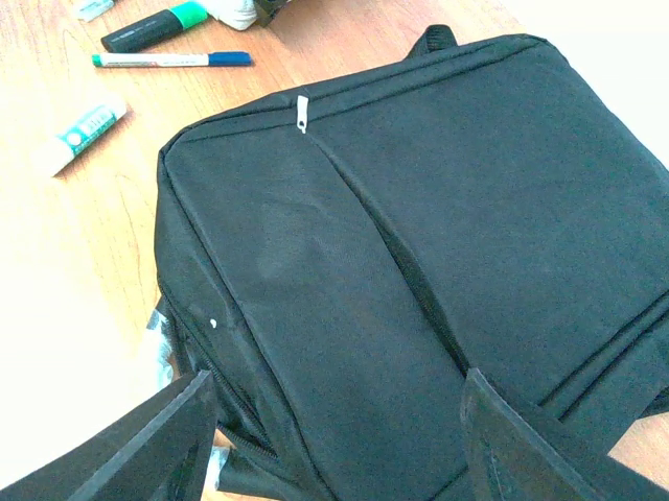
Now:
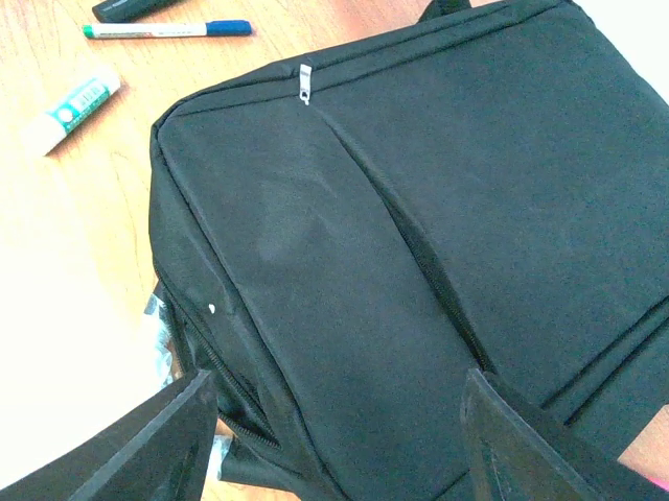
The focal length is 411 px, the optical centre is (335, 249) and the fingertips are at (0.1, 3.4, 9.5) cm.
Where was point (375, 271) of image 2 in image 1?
[368, 290]
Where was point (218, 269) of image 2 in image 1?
[220, 286]
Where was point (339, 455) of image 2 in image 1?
[333, 463]
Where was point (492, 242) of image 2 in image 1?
[477, 263]
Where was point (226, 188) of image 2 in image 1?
[228, 210]
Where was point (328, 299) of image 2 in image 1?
[324, 315]
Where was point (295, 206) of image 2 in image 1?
[292, 227]
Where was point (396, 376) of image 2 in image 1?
[388, 387]
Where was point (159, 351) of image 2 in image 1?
[160, 364]
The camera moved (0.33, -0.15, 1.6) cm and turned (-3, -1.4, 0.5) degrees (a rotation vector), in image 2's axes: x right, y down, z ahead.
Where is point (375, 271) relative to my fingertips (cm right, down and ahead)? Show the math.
Match in image 1: (368, 290)
Lens distortion: small
Without the rotation = (368, 290) rotated by (3, 1.4, -0.5) degrees = (378, 268)
Parallax in x = 378 − 375 = 3 px, too small to triangulate
Estimated depth ≈ 23.7 cm
Right of the camera = (x − centre x) × depth ÷ focal length = (375 − 335) × 23.7 ÷ 411 = 2.3 cm
Down from the camera = (y − centre y) × depth ÷ focal length = (271 − 249) × 23.7 ÷ 411 = 1.3 cm
From the fingertips = (right, down, depth) − fingertips = (2.3, 1.3, 23.7) − (0.1, 3.4, 9.5) = (2.2, -2.1, 14.2) cm
Between the fingers? no
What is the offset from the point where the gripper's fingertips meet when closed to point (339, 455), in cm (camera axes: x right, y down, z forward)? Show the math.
Match in image 1: (333, 463)
Lens distortion: small
Without the rotation = (333, 463) rotated by (3, 1.4, -0.5) degrees = (345, 436)
Parallax in y = 436 − 455 = -19 px
Pixels from centre = 436 − 249 = 187 px
Depth = (focal length × move down − pixels from centre × move ahead) ÷ parallax = (411 × (-0.15) − 187 × 1.6) ÷ (-19) = (-61.65 − 299.2) ÷ (-19) = -360.85 ÷ (-19) = 19.0 cm
Right of the camera = (x − centre x) × depth ÷ focal length = (339 − 335) × 19.0 ÷ 411 = 0.2 cm
Down from the camera = (y − centre y) × depth ÷ focal length = (455 − 249) × 19.0 ÷ 411 = 9.5 cm
From the fingertips = (right, down, depth) − fingertips = (0.2, 9.5, 19.0) − (0.1, 3.4, 9.5) = (0.1, 6.1, 9.5) cm
Between the fingers? no
